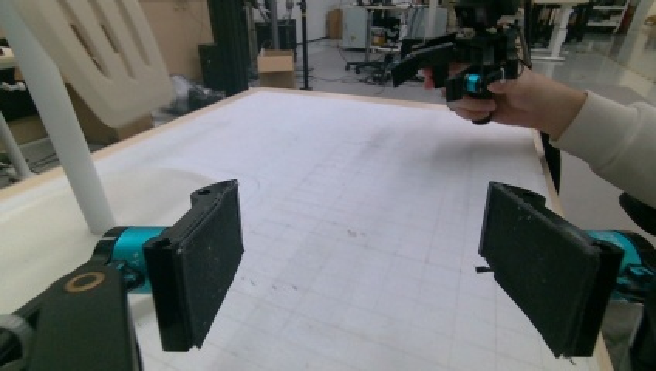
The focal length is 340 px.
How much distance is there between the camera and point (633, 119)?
368 millimetres

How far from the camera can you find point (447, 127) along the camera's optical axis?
0.51 metres

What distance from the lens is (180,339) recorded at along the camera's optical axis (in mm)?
69

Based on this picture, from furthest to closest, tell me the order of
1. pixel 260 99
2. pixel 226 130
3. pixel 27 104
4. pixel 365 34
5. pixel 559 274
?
1. pixel 365 34
2. pixel 27 104
3. pixel 260 99
4. pixel 226 130
5. pixel 559 274

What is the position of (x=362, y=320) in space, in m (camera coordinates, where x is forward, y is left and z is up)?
(0.208, -0.021, -0.084)

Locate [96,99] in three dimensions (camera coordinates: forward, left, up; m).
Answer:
(0.200, 0.139, 0.051)

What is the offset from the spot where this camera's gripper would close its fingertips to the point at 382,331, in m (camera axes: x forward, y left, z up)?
(0.088, -0.023, -0.081)

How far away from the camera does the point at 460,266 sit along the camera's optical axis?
248mm

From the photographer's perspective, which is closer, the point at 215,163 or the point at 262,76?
the point at 215,163

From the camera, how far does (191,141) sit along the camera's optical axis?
0.46 meters

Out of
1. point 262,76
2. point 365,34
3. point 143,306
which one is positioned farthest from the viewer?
point 365,34

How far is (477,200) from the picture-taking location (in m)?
0.33

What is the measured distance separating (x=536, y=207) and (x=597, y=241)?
1.7cm

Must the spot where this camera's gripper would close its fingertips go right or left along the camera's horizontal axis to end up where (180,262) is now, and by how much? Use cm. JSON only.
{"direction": "left", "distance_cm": 3.9}

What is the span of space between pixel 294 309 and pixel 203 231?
0.515ft

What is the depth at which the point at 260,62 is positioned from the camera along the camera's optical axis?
268.1cm

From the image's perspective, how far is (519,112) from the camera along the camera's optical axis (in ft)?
1.34

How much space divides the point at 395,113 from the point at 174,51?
3.00 metres

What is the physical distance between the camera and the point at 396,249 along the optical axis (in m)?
0.27

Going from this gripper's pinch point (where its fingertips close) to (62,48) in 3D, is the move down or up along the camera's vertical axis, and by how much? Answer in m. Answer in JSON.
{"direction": "up", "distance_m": 0.082}

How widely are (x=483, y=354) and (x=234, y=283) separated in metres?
0.16

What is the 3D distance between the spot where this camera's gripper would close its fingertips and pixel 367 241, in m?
0.17

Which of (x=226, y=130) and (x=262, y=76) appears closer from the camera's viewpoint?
(x=226, y=130)

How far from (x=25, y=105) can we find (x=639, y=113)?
108.83 inches

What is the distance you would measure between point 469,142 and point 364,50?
4.85m

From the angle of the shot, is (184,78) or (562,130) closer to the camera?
(562,130)

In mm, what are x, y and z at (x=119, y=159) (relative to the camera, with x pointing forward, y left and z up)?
(409, 255, 31)
